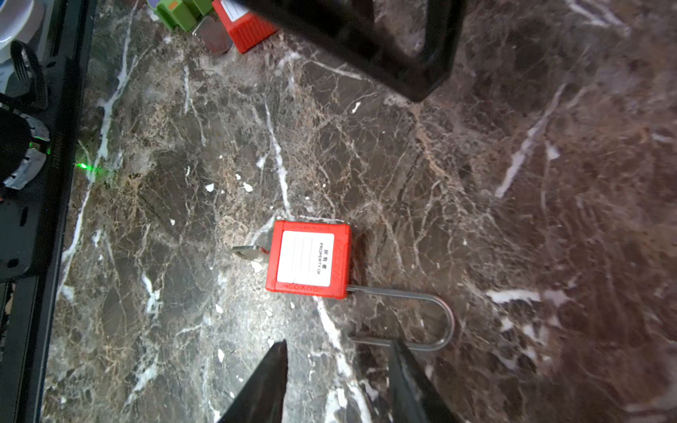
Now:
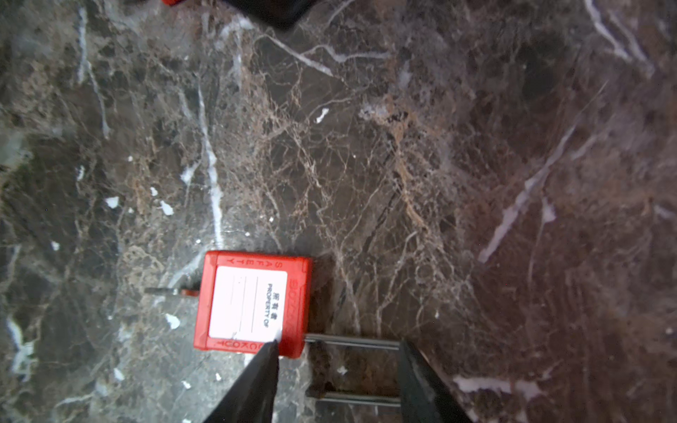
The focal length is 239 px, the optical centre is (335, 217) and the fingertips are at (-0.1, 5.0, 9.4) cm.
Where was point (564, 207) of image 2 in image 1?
[566, 146]
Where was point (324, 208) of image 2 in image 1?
[364, 172]
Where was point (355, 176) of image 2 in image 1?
[386, 146]
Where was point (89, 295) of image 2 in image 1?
[196, 254]
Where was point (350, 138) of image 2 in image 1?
[379, 120]
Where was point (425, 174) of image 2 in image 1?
[441, 137]
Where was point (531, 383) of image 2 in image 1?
[558, 291]
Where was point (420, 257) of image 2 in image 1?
[445, 199]
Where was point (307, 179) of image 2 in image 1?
[348, 153]
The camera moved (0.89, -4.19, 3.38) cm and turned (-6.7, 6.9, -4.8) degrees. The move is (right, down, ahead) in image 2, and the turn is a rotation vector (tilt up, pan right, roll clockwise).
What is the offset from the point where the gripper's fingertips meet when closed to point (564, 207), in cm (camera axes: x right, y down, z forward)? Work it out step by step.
Same point in image 1: (566, 146)
Lens distortion: small
Without the rotation = (566, 146) rotated by (6.7, -6.9, 4.8) degrees = (528, 141)
Shift in y = 141 - 207 = -66 px
Pixels from centre = 141 - 217 = -76 px
Depth = (focal length * move down - pixels from centre * move ahead) / shift = (239 * (-4.19) - (-76) * 3.38) / (-66) = (-1001.41 - (-256.88)) / (-66) = -744.53 / (-66) = 11.3 cm
Right of the camera = (x - centre x) * depth / focal length = (564 - 335) * 11.3 / 239 = 10.8 cm
Down from the camera = (y - centre y) * depth / focal length = (207 - 217) * 11.3 / 239 = -0.5 cm
Offset = (right, down, depth) - fingertips = (10.8, -0.5, 11.3) - (-0.1, 5.0, 9.4) = (10.9, -5.5, 1.9) cm
Between the fingers? no
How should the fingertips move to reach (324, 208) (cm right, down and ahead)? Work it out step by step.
Same point in image 1: (364, 172)
Lens distortion: small
Without the rotation = (364, 172) rotated by (6.7, -6.9, 4.8) degrees = (340, 144)
Shift in y = 144 - 208 = -64 px
Pixels from centre = 144 - 217 = -73 px
Depth = (focal length * move down - pixels from centre * move ahead) / shift = (239 * (-4.19) - (-73) * 3.38) / (-64) = (-1001.41 - (-246.74)) / (-64) = -754.67 / (-64) = 11.8 cm
Right of the camera = (x - centre x) * depth / focal length = (324 - 335) * 11.8 / 239 = -0.5 cm
Down from the camera = (y - centre y) * depth / focal length = (208 - 217) * 11.8 / 239 = -0.4 cm
Offset = (right, down, depth) - fingertips = (-0.5, -0.4, 11.8) - (-0.1, 5.0, 9.4) = (-0.4, -5.4, 2.4) cm
Between the fingers? no
